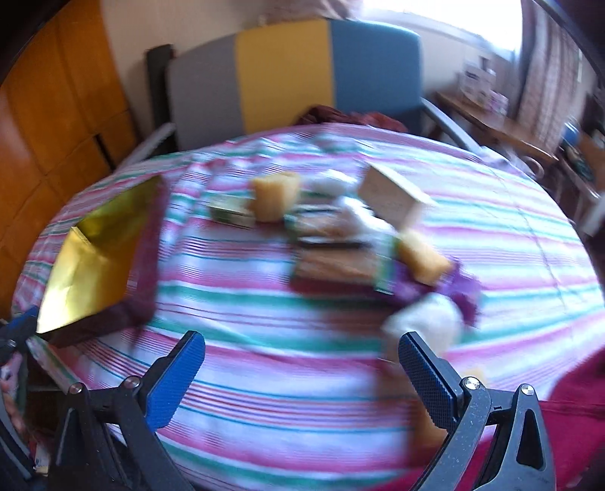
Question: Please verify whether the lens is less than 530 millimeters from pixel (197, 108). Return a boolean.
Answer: false

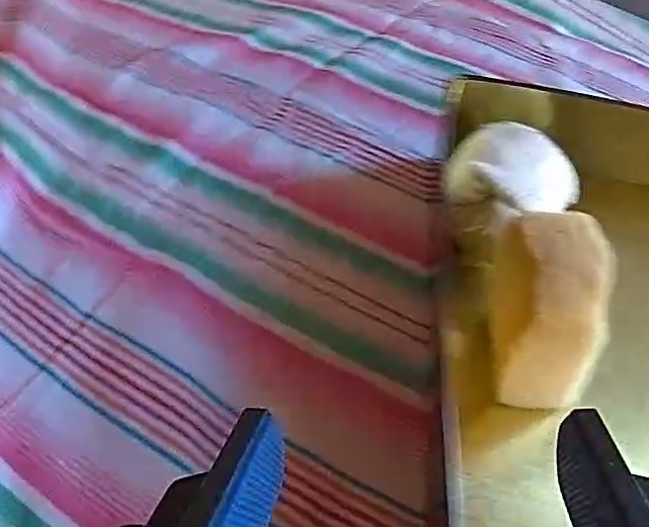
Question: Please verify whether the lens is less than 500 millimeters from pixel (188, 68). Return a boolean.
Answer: true

